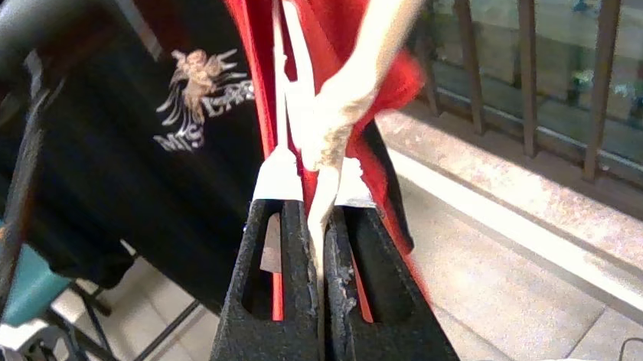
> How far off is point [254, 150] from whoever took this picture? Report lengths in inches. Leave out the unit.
24.6
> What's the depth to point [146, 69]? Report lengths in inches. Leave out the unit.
19.6
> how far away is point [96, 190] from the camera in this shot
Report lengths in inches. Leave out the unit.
21.0
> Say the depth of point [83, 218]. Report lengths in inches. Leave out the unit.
21.7
